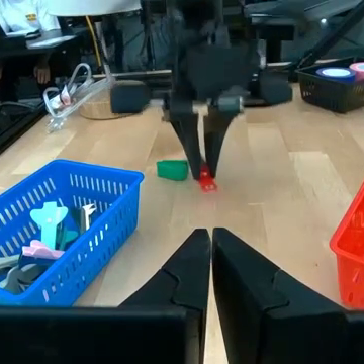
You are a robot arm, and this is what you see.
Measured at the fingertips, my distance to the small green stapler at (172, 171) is 29.5 centimetres.
